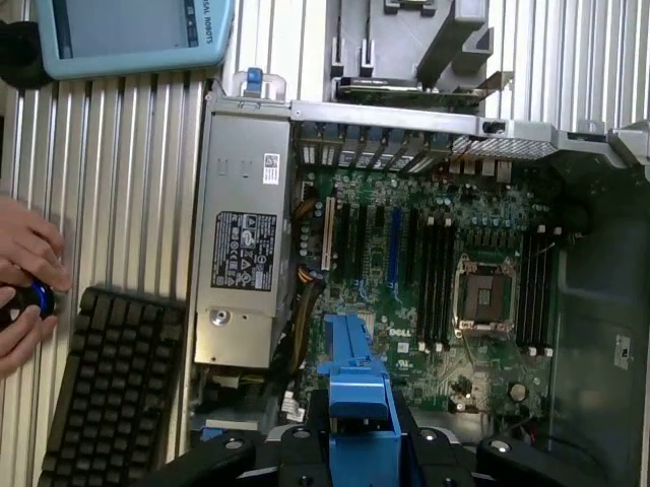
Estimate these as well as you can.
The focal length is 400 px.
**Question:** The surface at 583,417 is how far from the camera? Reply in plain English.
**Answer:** The camera is 17.1 in from the surface at 583,417.

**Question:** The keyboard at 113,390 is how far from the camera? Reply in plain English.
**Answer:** The camera is 18.2 in from the keyboard at 113,390.

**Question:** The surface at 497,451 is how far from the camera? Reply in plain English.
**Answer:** The camera is 3.6 in from the surface at 497,451.

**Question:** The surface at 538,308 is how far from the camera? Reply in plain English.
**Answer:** The camera is 19.3 in from the surface at 538,308.

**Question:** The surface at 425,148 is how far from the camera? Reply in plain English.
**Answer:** The camera is 15.0 in from the surface at 425,148.

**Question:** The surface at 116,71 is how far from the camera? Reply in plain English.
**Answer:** The camera is 18.5 in from the surface at 116,71.

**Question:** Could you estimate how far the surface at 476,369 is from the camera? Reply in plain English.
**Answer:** Close to 19.3 in.

